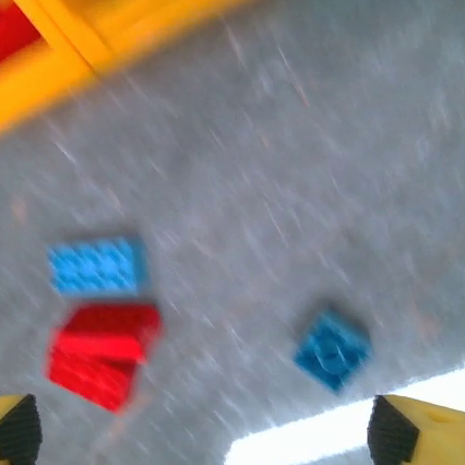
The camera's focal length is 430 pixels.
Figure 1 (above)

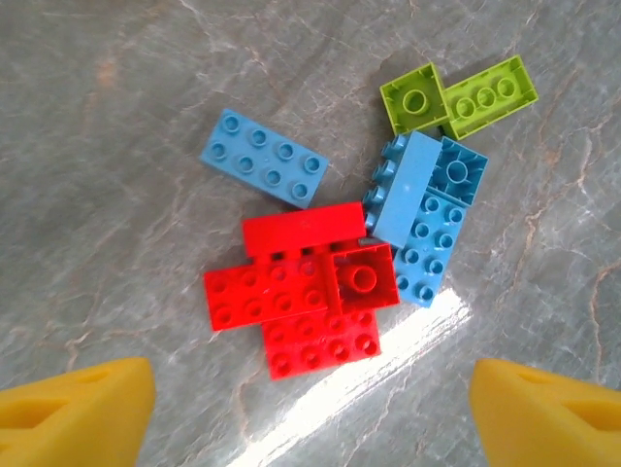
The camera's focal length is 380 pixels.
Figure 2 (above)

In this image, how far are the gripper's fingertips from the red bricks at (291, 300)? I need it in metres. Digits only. 0.111
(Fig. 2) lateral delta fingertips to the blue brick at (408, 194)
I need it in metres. right 0.052
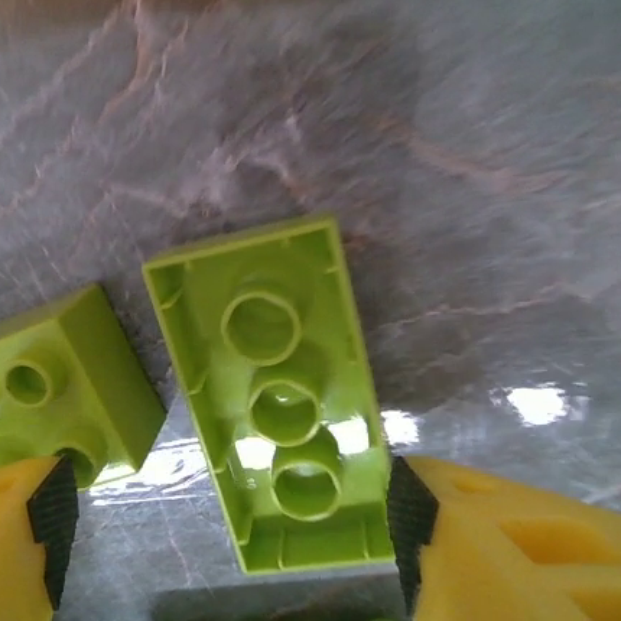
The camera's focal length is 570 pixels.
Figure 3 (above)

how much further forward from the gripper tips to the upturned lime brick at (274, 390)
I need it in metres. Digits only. 0.013
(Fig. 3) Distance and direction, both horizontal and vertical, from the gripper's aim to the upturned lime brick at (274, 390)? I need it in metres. right 0.008, up 0.009
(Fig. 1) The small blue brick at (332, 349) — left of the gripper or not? No.
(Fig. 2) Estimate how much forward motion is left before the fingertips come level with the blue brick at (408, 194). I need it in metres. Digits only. 0.127
